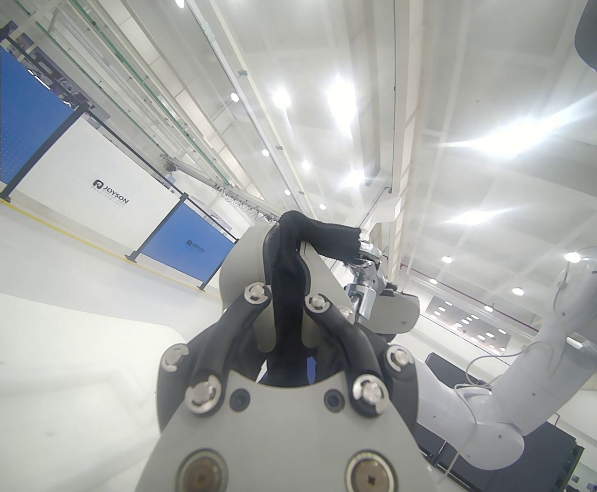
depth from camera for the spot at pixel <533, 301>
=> 419.5 cm
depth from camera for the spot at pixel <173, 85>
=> 487.5 cm
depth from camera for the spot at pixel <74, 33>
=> 353.5 cm
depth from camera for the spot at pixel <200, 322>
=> 279.3 cm
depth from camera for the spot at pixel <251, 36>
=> 333.1 cm
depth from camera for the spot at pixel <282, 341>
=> 10.5 cm
